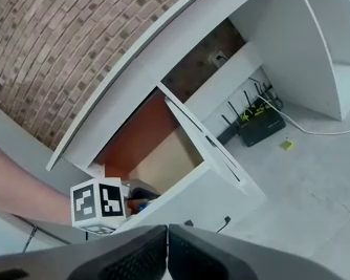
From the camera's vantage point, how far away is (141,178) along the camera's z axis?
0.487 metres

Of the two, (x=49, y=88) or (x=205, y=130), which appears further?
(x=49, y=88)

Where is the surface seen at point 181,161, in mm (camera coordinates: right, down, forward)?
(18, 55, 409)

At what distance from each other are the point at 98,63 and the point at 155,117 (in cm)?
61.6

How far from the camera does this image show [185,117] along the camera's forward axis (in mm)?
364

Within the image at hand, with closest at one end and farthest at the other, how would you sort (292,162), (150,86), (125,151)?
(150,86), (125,151), (292,162)

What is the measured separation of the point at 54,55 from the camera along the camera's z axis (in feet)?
2.315

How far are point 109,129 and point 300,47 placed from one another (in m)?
0.745

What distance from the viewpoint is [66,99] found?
81.5 centimetres

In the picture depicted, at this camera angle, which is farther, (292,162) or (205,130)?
(292,162)

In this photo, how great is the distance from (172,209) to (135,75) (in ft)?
0.952

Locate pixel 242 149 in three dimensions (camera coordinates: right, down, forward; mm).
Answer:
(406, 53, 909)

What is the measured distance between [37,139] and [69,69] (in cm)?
51.2

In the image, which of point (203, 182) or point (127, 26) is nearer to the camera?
point (203, 182)

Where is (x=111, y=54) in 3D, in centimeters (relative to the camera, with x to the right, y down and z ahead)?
(-34.1, -46.8, 78.0)

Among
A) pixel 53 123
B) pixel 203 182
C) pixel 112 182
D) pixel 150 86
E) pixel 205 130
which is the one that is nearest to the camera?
pixel 203 182

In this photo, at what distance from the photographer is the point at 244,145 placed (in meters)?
0.919

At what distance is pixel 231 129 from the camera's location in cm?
101.7

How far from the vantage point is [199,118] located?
86.3 centimetres

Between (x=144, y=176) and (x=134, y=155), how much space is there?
79 millimetres

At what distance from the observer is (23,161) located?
610mm

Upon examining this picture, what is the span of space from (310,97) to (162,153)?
2.552 feet

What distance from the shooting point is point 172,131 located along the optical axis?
490 mm
